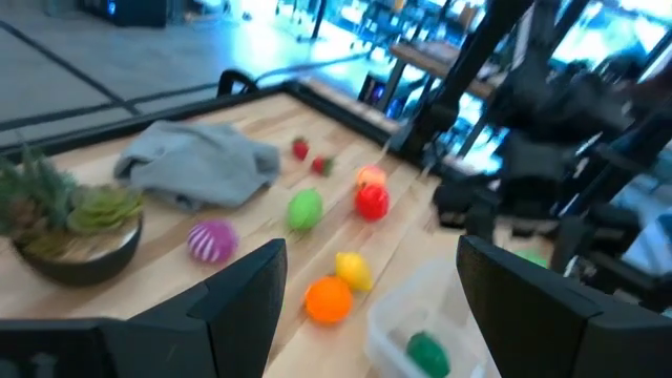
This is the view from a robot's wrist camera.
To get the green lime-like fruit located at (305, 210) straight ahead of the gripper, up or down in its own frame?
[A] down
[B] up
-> A
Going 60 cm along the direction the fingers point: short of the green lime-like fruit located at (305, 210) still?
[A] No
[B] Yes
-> A
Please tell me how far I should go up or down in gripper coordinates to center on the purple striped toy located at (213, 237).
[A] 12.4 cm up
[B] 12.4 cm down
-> B
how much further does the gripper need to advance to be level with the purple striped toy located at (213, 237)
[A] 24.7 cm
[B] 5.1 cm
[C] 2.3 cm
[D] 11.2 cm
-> A
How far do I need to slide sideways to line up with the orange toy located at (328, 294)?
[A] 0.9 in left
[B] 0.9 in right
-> A
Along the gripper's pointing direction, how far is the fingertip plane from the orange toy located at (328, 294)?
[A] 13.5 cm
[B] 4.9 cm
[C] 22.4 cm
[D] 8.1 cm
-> C
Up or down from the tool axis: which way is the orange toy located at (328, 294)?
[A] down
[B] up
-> A
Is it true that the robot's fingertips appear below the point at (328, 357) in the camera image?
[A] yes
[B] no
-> B
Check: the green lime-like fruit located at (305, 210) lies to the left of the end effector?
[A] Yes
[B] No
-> A
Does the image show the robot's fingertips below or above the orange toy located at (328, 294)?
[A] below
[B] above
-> B
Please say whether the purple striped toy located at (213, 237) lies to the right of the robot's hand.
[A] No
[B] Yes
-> A
